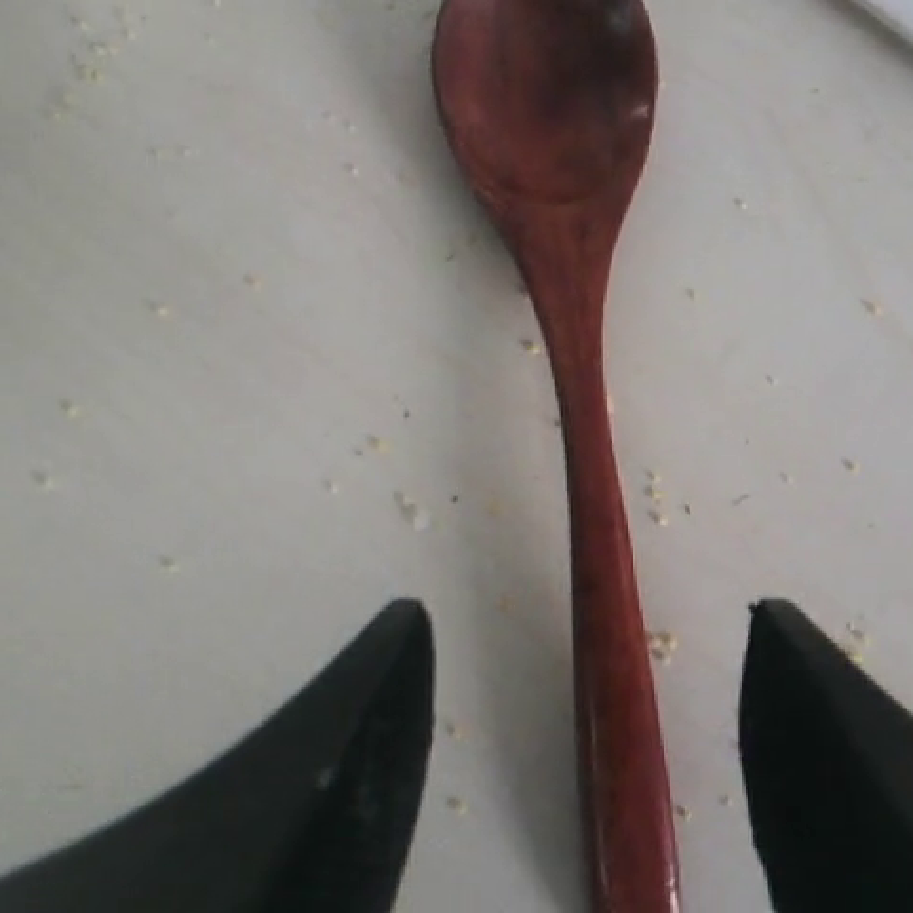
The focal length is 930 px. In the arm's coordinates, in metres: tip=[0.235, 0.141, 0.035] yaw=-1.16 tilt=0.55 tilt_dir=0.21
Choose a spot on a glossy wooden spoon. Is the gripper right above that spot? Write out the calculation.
Glossy wooden spoon: pixel (546, 84)
Spot straight below the gripper: (559, 645)
Error right in the image ~ -0.006 m
Error up in the image ~ 0.099 m
Image right, in the arm's axes = (cos(yaw), sin(yaw)) = (cos(-1.16), sin(-1.16)) = (0.399, -0.917)
Image up, in the arm's axes = (-sin(yaw), cos(yaw)) = (0.917, 0.399)
Move = error right * image right + error up * image up = -0.006 * (0.399, -0.917) + 0.099 * (0.917, 0.399) = (0.088, 0.045) m
Target = tip + move = (0.235, 0.141) + (0.088, 0.045) = (0.323, 0.186) m
Length of the move = sqrt(0.088**2 + 0.045**2) = 0.099 m
Lined up (within 0.02 m)? 0.099 >= 0.02, so no
